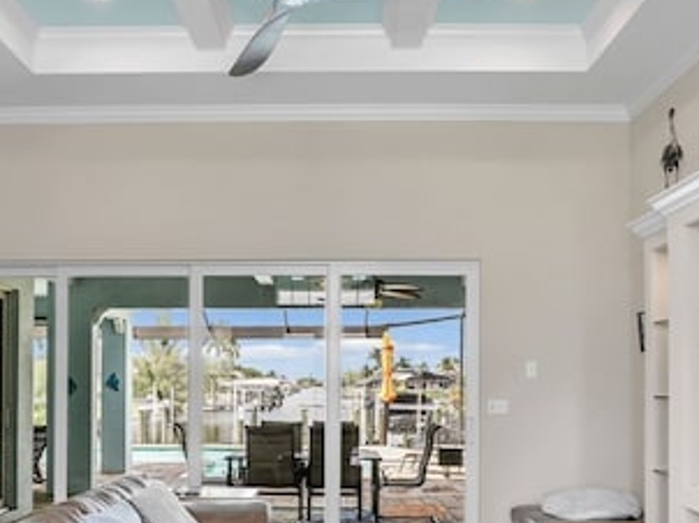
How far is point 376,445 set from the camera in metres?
6.79

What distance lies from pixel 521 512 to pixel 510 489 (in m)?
0.27

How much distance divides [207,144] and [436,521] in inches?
135

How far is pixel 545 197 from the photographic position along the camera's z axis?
22.8 ft

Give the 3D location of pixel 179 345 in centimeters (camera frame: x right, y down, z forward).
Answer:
(-136, 68, 691)

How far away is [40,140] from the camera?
6853 millimetres

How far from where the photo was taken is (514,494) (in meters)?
6.68

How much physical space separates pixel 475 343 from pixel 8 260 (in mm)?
3703

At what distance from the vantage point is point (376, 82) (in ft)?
20.7

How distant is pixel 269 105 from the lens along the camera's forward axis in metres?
6.82

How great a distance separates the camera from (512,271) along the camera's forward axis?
687cm

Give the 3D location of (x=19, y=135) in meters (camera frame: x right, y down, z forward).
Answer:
(-2.57, -0.97, 6.85)

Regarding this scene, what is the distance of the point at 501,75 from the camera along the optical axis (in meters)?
6.25

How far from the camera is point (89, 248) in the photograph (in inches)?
268

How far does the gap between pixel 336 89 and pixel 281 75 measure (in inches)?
19.1

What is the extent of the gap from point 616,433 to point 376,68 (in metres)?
3.25

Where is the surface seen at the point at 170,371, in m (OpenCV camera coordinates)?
(-1.44, 0.88, 6.91)

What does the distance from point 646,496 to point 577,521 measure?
0.48 m
